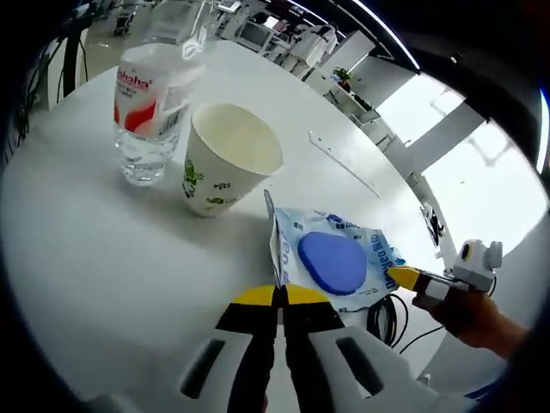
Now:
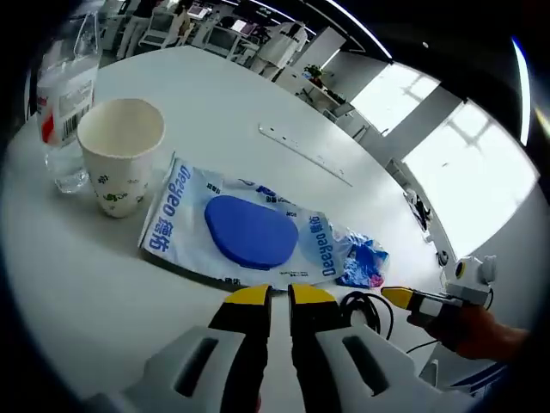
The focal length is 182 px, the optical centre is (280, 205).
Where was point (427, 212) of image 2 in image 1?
[440, 228]
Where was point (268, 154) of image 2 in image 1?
[319, 165]
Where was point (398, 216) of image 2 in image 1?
[415, 227]
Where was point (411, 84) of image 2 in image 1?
[436, 97]
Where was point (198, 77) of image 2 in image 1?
[248, 77]
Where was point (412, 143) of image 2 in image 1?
[432, 157]
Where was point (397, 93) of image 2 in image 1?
[422, 105]
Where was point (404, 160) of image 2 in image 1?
[423, 173]
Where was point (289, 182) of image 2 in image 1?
[336, 193]
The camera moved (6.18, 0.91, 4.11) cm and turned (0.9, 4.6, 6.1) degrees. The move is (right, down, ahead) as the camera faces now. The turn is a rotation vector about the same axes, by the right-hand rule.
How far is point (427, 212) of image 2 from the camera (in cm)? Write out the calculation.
In image 1: (440, 228)
Lens distortion: too large to triangulate
Depth by eye: about 121.9 cm
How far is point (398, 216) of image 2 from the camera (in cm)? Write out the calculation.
In image 1: (415, 227)
Lens distortion: too large to triangulate
Depth by eye: about 66.3 cm
